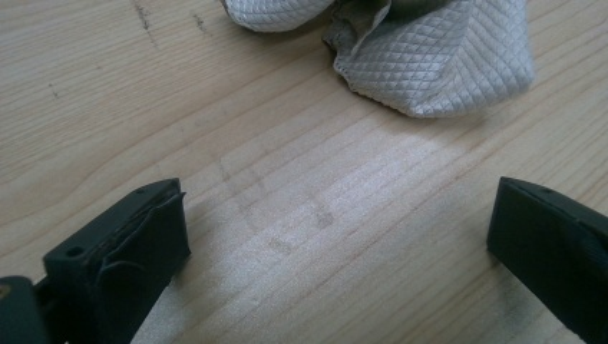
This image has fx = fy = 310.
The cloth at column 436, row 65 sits 0.10 m from the camera.
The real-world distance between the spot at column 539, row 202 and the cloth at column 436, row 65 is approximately 0.06 m.
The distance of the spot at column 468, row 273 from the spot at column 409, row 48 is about 0.07 m.
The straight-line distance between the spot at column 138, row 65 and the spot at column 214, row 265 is 0.09 m.
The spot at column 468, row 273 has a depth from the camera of 0.09 m.
